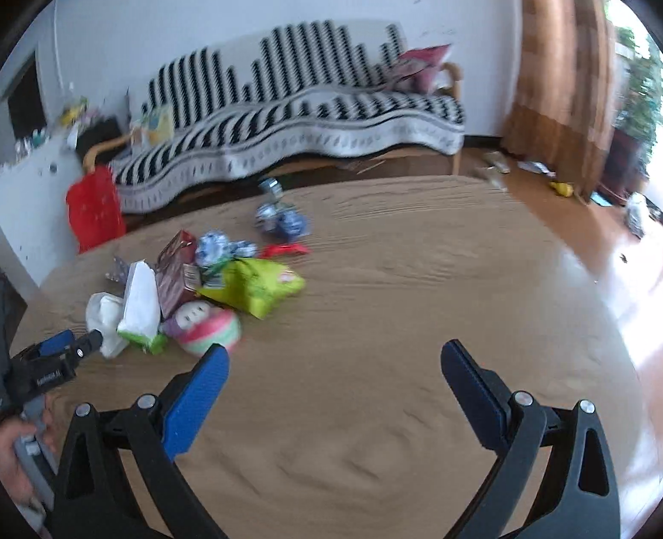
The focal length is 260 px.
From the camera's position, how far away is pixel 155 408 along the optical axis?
6.1cm

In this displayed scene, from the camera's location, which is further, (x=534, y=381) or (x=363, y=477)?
(x=534, y=381)

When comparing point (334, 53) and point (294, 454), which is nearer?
point (294, 454)

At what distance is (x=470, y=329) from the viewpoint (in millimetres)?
212

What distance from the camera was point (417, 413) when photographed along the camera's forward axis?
0.557 feet

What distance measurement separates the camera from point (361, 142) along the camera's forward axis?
0.839 meters

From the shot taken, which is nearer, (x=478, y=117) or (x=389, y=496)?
(x=389, y=496)

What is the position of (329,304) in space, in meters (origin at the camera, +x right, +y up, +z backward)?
(-0.002, -0.034, -0.253)

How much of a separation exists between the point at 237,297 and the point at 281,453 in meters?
0.134

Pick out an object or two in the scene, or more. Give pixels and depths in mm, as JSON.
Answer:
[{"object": "green bag", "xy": [258, 286], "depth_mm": 216}]

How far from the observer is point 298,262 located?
30.0cm

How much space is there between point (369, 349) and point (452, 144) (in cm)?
97.1

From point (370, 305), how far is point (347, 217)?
0.489 ft

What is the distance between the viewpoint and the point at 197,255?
9.58 inches

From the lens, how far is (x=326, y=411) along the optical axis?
0.180 metres

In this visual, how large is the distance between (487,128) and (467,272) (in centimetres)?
198.9

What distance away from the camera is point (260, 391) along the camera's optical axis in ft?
0.645

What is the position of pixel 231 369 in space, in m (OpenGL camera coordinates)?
(-0.090, -0.090, -0.213)
